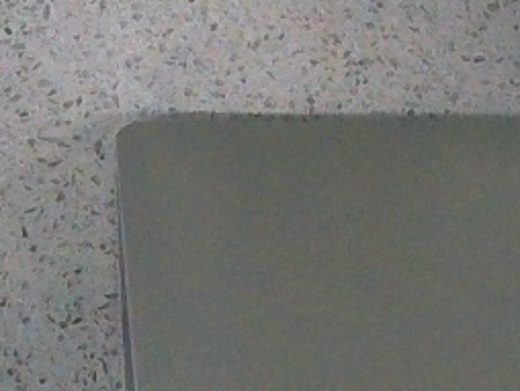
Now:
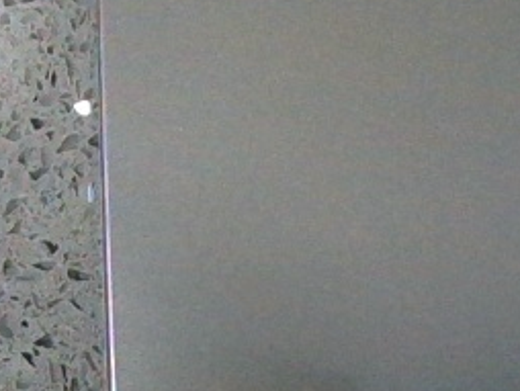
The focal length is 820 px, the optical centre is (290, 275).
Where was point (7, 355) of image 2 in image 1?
out of view
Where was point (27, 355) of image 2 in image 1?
out of view
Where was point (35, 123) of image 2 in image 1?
out of view
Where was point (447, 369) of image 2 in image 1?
out of view
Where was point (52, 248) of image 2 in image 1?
out of view
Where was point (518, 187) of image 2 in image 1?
out of view
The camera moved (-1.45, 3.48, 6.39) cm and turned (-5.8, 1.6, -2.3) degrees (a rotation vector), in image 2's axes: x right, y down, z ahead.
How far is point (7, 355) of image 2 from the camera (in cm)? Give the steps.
Match in image 1: out of view, so can't triangulate
Depth ≈ 12.1 cm
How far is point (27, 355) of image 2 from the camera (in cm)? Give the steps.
Match in image 1: out of view, so can't triangulate
Depth ≈ 12.1 cm
